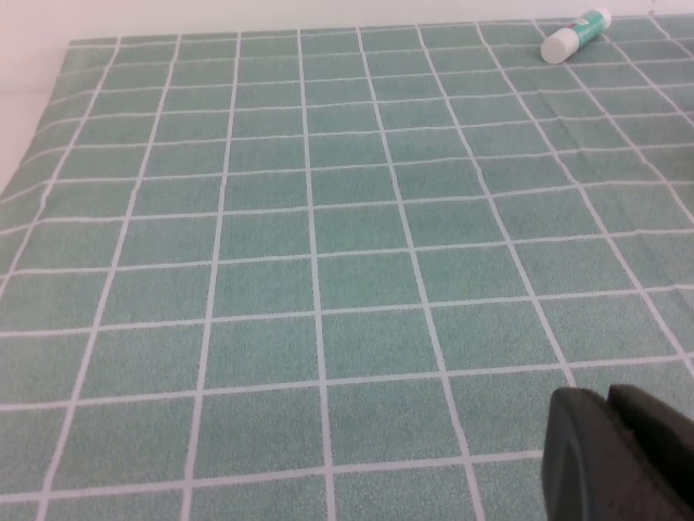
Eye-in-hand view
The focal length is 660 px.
Taking the spot at pixel [149, 268] as the reference, how far behind it is the spot at pixel [596, 23] in depth in centimetres?
Something like 20.3 cm.

Depth of the spot at pixel [264, 411] from the viewer in centimetres?
Somewhere near 24.6 cm.

Compared with the spot at pixel [275, 101], is the spot at pixel [657, 377] farther from the camera?
No

